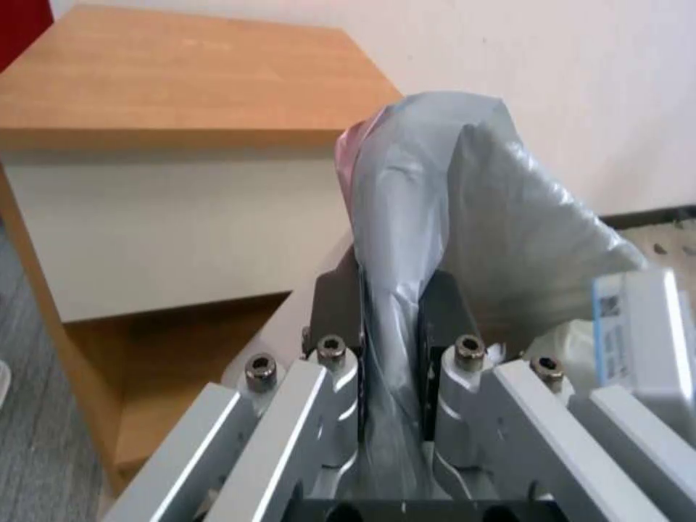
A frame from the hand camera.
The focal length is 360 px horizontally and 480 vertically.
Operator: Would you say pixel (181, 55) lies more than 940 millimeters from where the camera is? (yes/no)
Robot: No
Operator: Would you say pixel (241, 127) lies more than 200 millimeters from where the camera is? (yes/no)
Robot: Yes
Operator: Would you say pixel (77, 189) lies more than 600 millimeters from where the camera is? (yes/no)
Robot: No
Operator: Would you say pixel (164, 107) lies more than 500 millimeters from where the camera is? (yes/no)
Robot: No
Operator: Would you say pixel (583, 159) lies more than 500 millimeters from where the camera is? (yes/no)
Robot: Yes
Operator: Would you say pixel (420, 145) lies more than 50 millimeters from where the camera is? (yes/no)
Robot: Yes
